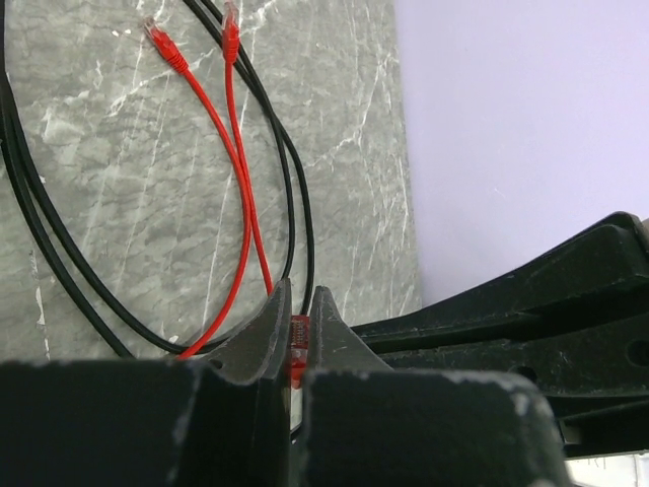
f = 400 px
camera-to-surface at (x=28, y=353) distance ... 0.227 m.
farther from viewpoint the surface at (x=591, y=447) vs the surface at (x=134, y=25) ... The surface at (x=134, y=25).
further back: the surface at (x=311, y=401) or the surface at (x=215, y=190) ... The surface at (x=215, y=190).
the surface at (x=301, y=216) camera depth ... 0.445 m.
